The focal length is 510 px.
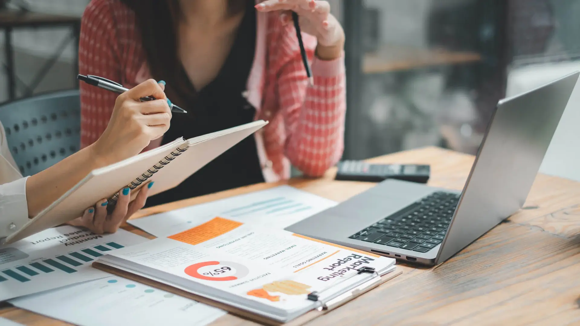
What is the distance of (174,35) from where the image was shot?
4.01 feet

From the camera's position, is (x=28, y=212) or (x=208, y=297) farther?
(x=28, y=212)

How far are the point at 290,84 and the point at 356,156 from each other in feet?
4.25

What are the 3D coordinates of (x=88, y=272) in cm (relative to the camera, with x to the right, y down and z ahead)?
(-26, 14, 65)

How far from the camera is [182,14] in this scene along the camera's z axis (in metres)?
1.24

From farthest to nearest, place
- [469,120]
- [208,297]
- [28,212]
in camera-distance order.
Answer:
[469,120]
[28,212]
[208,297]

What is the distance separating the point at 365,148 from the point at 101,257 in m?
1.96

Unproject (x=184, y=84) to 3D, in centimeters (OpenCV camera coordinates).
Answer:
(-25, -19, 121)

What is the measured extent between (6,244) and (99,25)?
0.60 metres

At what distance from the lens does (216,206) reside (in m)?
0.94

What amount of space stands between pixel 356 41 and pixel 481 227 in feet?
5.46

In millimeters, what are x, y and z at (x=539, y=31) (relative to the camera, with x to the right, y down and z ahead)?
(1019, -537, 2080)

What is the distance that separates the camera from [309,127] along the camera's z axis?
3.85 feet

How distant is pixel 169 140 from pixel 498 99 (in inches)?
63.1

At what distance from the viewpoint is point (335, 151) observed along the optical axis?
1195 millimetres

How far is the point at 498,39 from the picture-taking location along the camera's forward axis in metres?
2.23

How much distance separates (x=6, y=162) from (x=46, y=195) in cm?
17

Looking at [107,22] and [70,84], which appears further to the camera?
[70,84]

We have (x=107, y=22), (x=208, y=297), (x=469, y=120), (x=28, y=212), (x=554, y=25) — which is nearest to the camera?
(x=208, y=297)

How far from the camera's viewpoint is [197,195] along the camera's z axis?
1.26 meters

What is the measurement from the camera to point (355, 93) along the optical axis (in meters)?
2.37

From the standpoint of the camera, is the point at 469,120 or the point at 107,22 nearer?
the point at 107,22

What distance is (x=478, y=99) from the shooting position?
235cm
